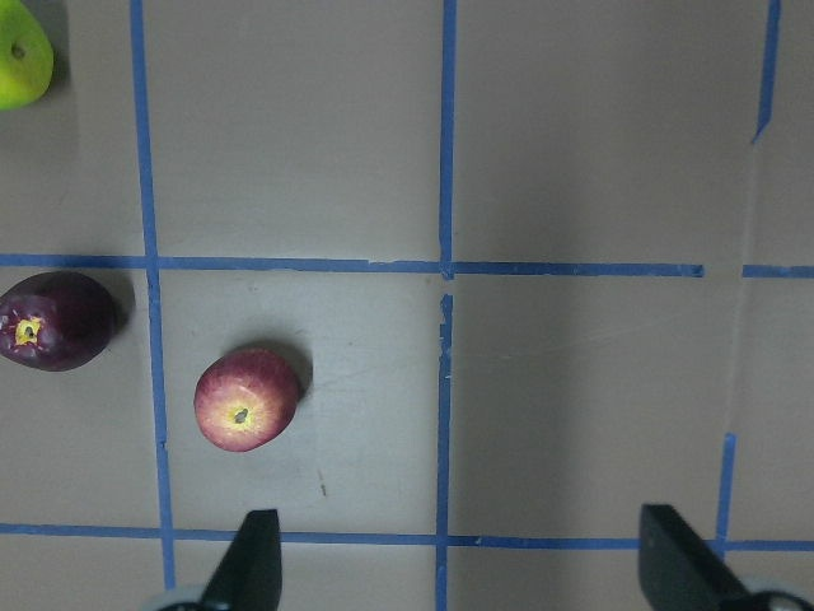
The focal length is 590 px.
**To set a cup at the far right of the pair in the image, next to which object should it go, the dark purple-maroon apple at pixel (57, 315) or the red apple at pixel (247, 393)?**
The red apple

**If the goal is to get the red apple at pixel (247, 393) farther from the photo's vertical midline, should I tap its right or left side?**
Right

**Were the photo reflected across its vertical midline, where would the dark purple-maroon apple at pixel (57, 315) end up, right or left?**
Right

